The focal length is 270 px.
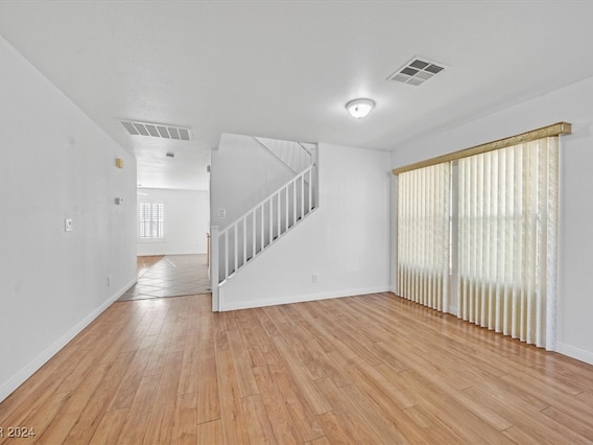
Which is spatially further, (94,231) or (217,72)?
(94,231)

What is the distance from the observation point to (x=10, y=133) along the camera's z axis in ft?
6.71

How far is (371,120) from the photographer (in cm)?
335

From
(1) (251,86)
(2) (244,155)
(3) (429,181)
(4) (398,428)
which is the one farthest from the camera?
(2) (244,155)

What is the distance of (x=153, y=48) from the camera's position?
202cm

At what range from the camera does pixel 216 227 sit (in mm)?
3970

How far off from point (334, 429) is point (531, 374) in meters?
1.76

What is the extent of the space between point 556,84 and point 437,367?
275 cm

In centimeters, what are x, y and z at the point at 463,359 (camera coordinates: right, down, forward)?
(150, 123, 233)

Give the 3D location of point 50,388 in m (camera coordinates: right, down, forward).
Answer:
(-1.79, 1.22, 2.07)

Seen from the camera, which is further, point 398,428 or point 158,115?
point 158,115

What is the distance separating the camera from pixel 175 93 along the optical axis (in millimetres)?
2713

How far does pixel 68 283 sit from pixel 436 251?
14.6 feet

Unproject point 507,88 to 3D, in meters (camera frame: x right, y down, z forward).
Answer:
(2.00, -1.26, 2.42)

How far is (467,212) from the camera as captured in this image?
331 cm

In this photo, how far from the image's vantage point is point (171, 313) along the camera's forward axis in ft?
12.2

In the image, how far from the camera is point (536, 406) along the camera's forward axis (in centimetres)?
170

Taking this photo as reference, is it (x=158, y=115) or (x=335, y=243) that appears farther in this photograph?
(x=335, y=243)

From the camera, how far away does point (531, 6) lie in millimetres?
1502

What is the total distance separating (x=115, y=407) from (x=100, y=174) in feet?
9.98

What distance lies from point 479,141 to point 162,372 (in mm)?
4062

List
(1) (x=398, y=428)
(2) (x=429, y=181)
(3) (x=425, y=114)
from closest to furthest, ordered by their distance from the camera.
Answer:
(1) (x=398, y=428) → (3) (x=425, y=114) → (2) (x=429, y=181)

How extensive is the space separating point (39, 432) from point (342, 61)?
312 cm
